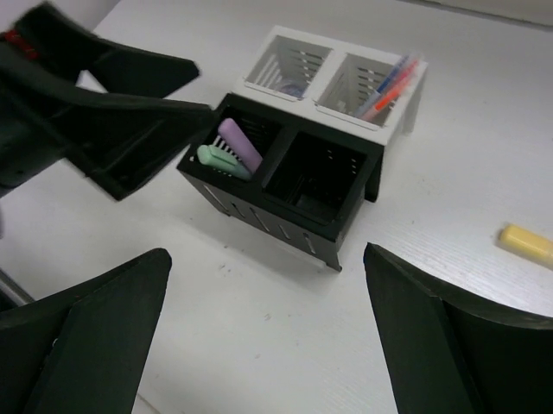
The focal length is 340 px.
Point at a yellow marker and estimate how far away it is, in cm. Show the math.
Pixel: (527, 243)
Opposite edges: (524, 254), (533, 233)
Span in the image = sqrt((533 - 524)**2 + (254 - 233)**2) = 23 px
True span ~ 2.5 cm
Depth = focal length * true span / span in the image = 340 * 2.5 / 23 = 37.0 cm
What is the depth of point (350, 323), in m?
0.390
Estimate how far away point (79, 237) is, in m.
0.513
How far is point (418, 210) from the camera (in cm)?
42.2
